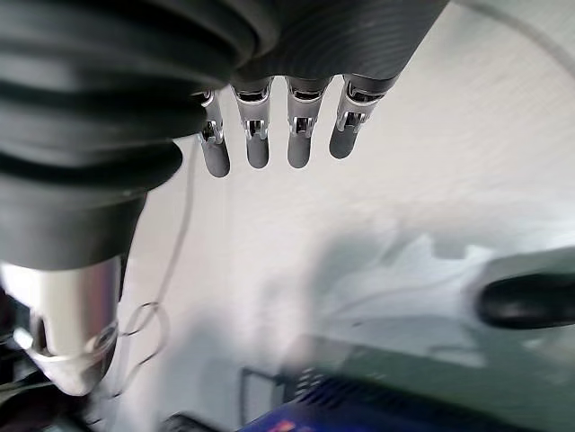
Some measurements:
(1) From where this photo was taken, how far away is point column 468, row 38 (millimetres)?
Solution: 434 millimetres.
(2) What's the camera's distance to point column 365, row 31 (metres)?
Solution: 0.07 metres.
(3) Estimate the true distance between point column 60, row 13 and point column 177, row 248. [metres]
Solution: 0.80 metres.
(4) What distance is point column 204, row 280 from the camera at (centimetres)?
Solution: 73 centimetres.
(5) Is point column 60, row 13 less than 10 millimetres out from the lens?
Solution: No.
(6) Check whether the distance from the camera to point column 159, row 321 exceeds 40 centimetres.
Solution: Yes.
